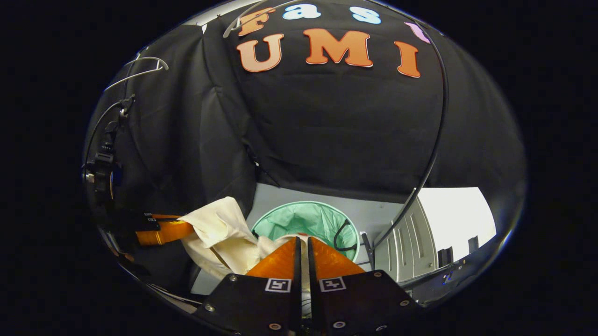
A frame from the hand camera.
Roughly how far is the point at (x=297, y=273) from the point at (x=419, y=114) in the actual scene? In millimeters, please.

1028mm.

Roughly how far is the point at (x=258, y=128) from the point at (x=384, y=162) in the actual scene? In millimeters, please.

869mm.

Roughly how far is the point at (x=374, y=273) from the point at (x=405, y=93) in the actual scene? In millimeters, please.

955mm.

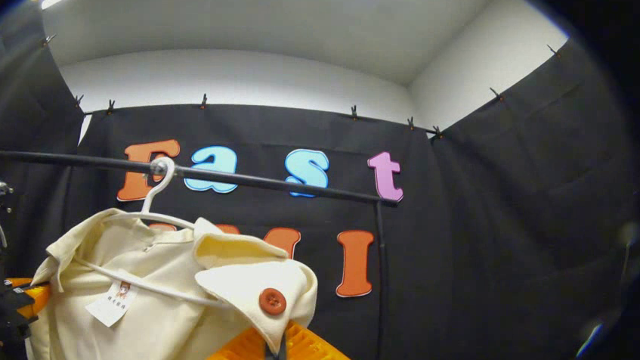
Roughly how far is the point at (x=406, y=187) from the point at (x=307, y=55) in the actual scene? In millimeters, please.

2136mm.

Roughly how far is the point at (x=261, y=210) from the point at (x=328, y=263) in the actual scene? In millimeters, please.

381mm.

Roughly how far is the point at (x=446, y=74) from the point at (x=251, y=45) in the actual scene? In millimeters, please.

2168mm.

